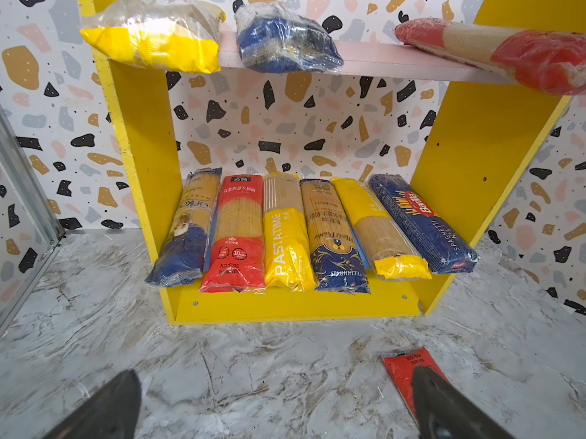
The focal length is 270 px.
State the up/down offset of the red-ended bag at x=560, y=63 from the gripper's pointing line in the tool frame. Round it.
4 in up
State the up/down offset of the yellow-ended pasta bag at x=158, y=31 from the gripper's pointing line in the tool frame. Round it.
5 in up
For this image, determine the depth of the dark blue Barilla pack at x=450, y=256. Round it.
16 in
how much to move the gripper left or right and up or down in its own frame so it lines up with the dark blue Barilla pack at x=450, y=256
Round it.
10 in to the right, 5 in down
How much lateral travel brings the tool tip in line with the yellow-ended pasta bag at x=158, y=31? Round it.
3 in to the left
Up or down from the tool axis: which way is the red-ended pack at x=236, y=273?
down
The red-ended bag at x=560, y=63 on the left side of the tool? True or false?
false
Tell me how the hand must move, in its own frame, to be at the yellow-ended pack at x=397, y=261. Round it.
7 in to the right, 5 in down, 11 in forward
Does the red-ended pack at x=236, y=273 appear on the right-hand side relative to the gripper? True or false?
false
